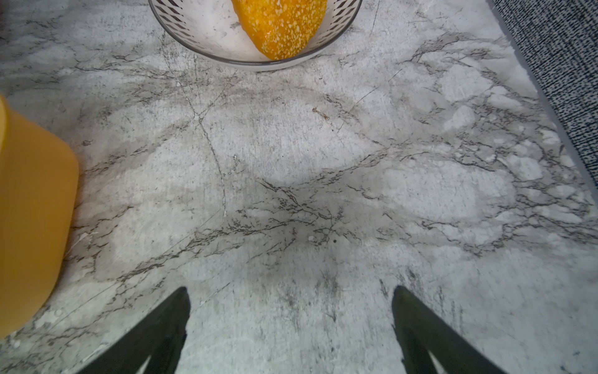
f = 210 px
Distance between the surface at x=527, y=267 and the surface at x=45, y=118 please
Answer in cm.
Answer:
44.4 centimetres
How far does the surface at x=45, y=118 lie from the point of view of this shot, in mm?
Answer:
199 millimetres
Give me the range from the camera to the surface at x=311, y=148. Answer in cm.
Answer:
19.6 centimetres
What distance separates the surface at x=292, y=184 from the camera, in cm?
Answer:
18.6 centimetres
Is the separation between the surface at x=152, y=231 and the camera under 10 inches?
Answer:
yes
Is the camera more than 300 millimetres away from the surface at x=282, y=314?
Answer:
no
